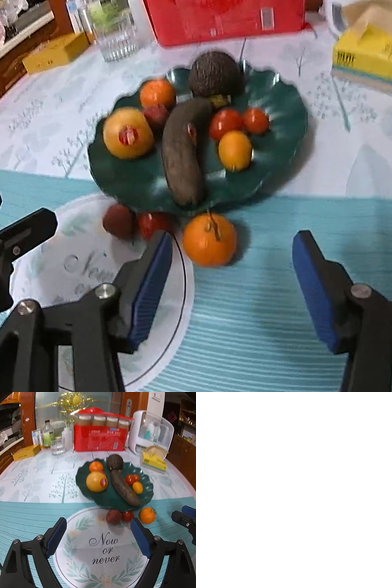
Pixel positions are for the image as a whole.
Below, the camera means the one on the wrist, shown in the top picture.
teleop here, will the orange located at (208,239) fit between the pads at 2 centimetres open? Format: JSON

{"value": false}

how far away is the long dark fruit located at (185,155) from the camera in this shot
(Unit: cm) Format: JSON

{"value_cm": 24.1}

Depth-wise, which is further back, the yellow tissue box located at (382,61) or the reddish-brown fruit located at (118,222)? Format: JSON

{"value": "yellow tissue box"}

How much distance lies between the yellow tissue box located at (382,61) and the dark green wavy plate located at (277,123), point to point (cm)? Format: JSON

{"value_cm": 16.7}

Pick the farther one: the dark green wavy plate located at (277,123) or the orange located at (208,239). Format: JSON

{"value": "dark green wavy plate"}

